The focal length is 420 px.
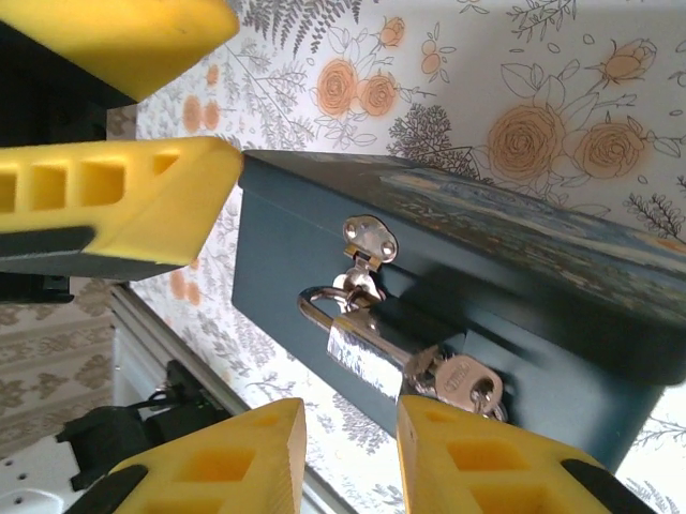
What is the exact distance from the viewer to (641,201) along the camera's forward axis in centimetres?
19.2

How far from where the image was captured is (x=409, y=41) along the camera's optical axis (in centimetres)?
26.4

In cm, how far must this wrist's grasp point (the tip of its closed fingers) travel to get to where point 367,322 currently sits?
3.1

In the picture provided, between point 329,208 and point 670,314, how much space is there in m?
0.10

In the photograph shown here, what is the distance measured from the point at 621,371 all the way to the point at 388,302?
6.3 centimetres

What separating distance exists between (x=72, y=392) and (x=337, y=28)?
0.71m

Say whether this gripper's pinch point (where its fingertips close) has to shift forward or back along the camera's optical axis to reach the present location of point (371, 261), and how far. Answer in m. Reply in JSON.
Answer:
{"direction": "forward", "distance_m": 0.041}

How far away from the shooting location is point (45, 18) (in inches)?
4.24

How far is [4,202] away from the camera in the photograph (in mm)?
94

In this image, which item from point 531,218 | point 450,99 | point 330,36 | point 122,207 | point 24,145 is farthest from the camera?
point 330,36

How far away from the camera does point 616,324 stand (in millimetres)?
89

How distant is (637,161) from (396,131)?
0.458 ft

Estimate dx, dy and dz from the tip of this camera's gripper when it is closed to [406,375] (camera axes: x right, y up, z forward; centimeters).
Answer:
(1.4, 0.6, 1.0)

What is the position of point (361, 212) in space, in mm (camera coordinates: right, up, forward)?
(5, 14, 134)

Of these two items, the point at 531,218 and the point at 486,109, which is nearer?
the point at 531,218

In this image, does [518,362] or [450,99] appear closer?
[518,362]

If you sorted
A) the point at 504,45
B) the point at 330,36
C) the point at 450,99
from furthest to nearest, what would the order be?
the point at 330,36 > the point at 450,99 > the point at 504,45

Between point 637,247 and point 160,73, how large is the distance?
17.6cm

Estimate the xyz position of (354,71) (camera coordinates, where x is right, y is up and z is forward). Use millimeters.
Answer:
(6, 132, 296)

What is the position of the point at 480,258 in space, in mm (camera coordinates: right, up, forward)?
(35, -1, 109)

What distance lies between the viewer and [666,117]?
0.18 meters

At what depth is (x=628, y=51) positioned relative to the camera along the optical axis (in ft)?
0.62

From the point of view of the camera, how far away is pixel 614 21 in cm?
19.1

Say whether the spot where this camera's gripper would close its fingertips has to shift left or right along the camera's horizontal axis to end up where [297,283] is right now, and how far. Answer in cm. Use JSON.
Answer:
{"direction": "left", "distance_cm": 2.1}

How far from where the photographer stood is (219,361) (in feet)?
1.54

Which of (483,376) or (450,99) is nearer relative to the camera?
(483,376)

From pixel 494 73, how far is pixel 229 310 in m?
0.34
